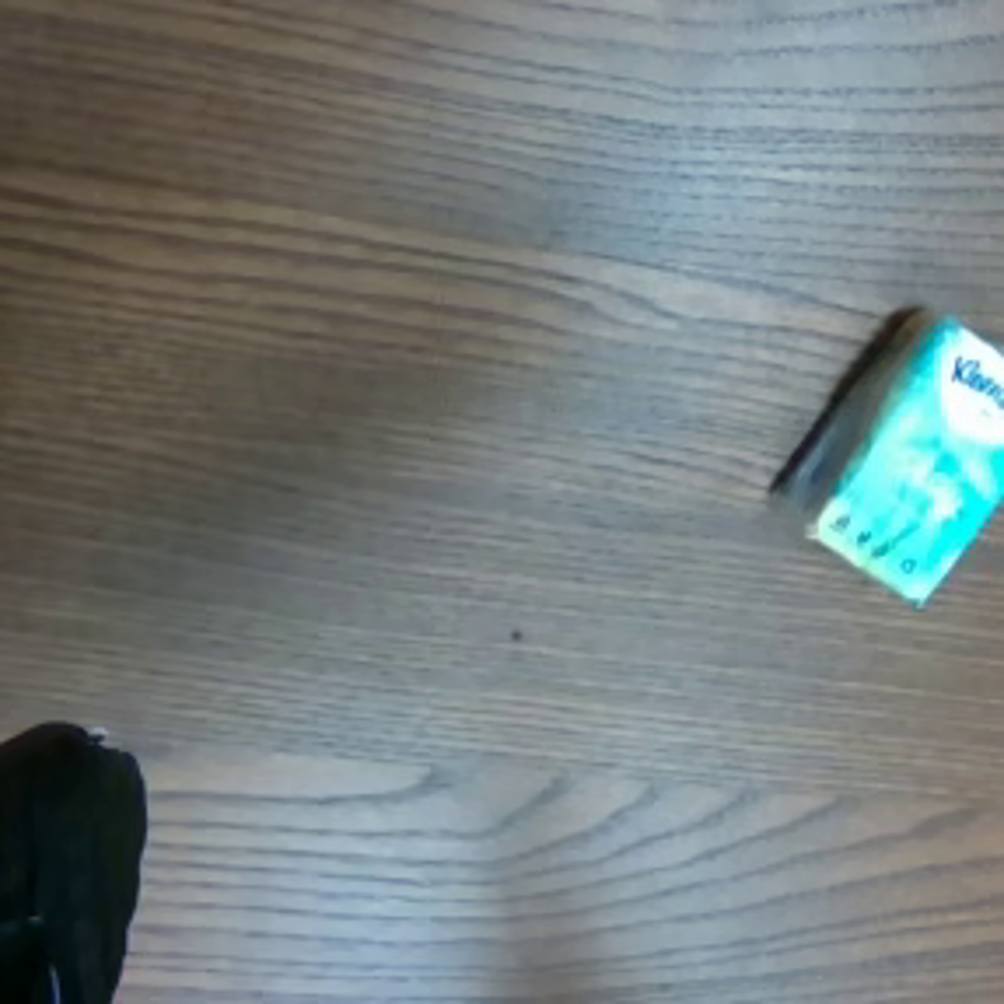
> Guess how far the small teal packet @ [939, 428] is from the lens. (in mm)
324mm
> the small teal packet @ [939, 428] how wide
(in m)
0.073m
